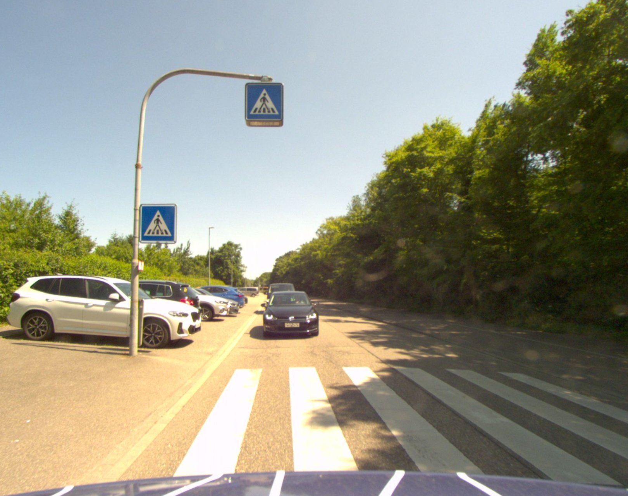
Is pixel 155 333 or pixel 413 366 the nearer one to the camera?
pixel 413 366

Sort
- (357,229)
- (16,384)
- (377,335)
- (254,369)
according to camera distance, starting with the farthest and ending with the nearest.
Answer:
(357,229), (377,335), (254,369), (16,384)

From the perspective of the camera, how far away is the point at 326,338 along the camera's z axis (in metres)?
11.5

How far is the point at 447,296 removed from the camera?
22.1 m

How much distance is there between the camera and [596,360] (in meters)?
8.90

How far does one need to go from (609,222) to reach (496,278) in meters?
5.40

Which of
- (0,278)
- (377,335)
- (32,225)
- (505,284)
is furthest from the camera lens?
(505,284)

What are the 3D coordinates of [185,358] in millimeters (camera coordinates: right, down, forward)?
(-2874, 2447, 7355)

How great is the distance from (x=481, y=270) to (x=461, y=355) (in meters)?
9.65

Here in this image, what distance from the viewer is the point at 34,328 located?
7.69 metres

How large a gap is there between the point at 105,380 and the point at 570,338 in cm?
1391

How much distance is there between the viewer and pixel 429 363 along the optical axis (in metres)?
8.10

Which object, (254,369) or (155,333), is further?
(155,333)

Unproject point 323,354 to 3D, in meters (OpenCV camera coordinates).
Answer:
(0.20, 2.71, 8.74)

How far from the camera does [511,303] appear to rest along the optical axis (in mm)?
17838

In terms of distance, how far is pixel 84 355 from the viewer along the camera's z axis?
281 inches

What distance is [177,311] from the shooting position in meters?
8.61

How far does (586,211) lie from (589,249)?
56.4 inches

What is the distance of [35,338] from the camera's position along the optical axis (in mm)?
7708

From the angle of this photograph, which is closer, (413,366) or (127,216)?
(127,216)

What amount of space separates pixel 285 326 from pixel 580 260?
33.0 feet

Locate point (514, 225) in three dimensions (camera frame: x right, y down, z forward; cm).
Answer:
(882, -88, 1697)

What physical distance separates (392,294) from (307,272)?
3952cm
